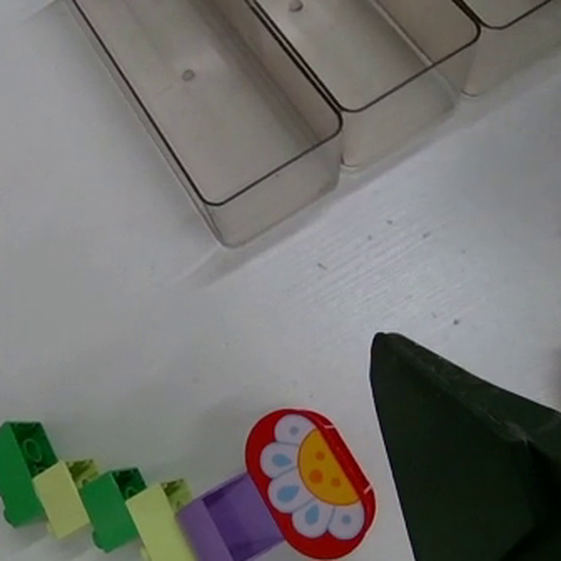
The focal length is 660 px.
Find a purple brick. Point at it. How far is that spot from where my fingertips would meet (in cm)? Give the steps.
Where the fingertips would meet: at (170, 347), depth ≈ 14.9 cm
Purple brick: at (231, 530), depth ≈ 26.5 cm
Ahead = object depth - fingertip depth = 26.5 - 14.9 = 11.6 cm
Right of the fingertips ≈ 2.0 cm
Down from the fingertips ≈ 8.7 cm
Total distance = sqrt(ahead^2 + right^2 + down^2) = sqrt(11.6^2 + 2.0^2 + 8.7^2) = 14.6 cm
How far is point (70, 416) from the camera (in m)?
0.35
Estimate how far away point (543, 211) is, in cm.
33.4
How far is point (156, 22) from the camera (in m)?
0.42
